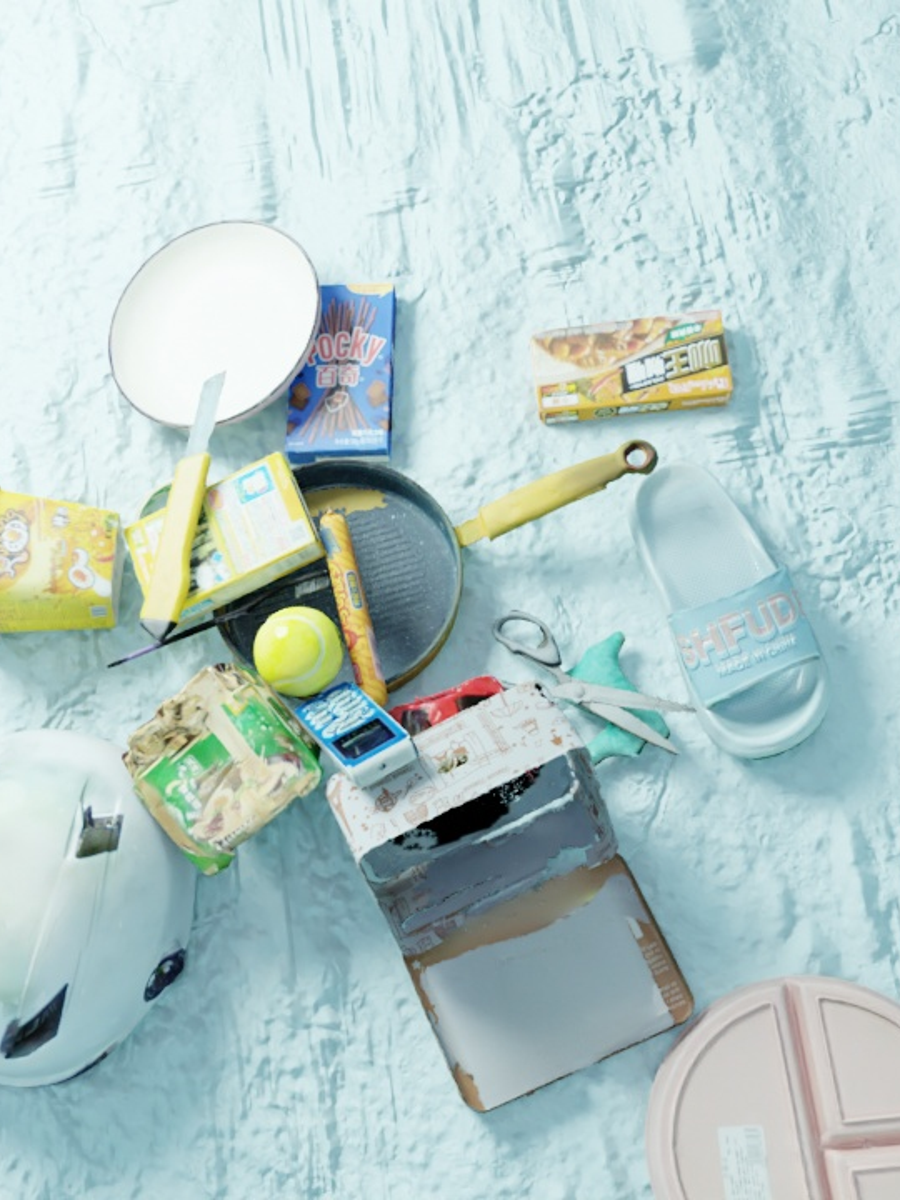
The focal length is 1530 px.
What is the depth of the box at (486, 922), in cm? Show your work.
Endpoints: (429, 702), (592, 1064)
True size ≈ 27.9 cm
Apparent size = sqrt((592 - 429)^2 + (1064 - 702)^2) = 397 px
Distance = focal length * true size / apparent size = 1530 * 27.9 / 397 = 107.5 cm
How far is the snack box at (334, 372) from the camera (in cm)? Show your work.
Endpoints: (344, 284), (337, 458)
True size ≈ 14.4 cm
Apparent size = sqrt((344 - 337)^2 + (458 - 284)^2) = 174 px
Distance = focal length * true size / apparent size = 1530 * 14.4 / 174 = 126.6 cm
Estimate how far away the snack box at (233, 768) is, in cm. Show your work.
Endpoints: (157, 822), (284, 706)
True size ≈ 12.5 cm
Apparent size = sqrt((284 - 157)^2 + (822 - 706)^2) = 172 px
Distance = focal length * true size / apparent size = 1530 * 12.5 / 172 = 111.2 cm
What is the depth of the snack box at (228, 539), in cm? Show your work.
Endpoints: (134, 570), (308, 507)
True size ≈ 14.2 cm
Apparent size = sqrt((308 - 134)^2 + (570 - 507)^2) = 185 px
Distance = focal length * true size / apparent size = 1530 * 14.2 / 185 = 117.4 cm
